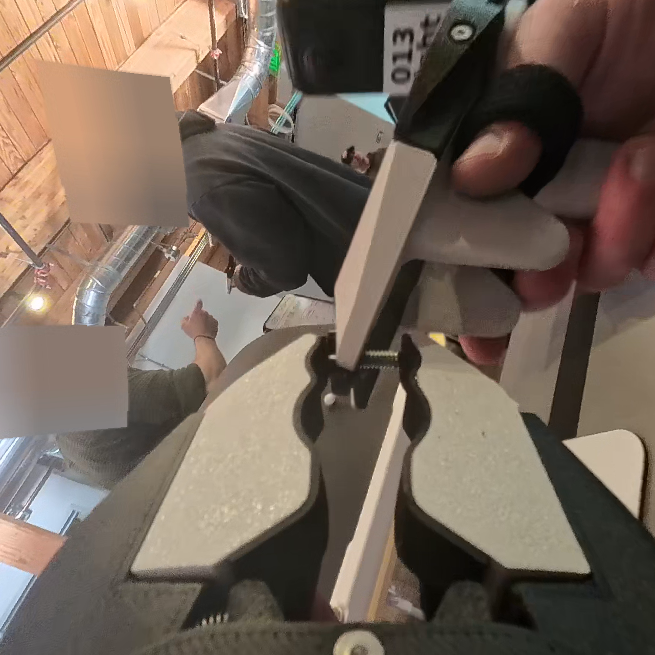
- Is the gap between the camera and the surface at (189,410) smaller than 200 cm?
- Yep
- Estimate the camera's range to the surface at (127,34).
- 371.4 cm
- Determine the distance from the surface at (110,256) to the surface at (621,602).
- 371.1 cm
- From where this photo was taken, how far away is the surface at (532,528)?
- 6.2 cm
- Which one is more distant from the lens: the surface at (621,602) or the surface at (648,514)?
- The surface at (648,514)
